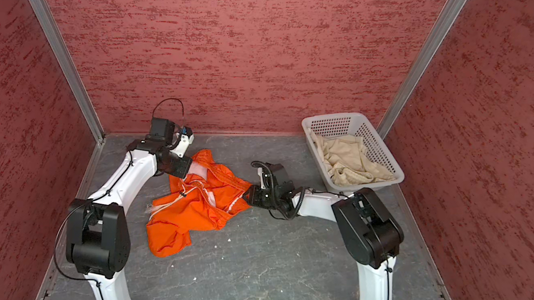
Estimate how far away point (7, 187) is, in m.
0.748
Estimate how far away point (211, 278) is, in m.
0.866
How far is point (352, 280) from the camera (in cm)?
86.5
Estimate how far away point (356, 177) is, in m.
0.965
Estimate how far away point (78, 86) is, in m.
1.066
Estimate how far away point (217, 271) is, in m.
0.878
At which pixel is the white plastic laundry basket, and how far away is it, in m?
(350, 154), 1.112 m
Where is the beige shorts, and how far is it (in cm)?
(344, 158), 110.9 cm
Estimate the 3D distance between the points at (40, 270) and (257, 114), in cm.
91.8
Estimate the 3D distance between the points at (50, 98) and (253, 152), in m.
0.740
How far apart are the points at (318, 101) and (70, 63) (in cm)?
90.6
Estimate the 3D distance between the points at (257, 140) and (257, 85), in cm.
25.0
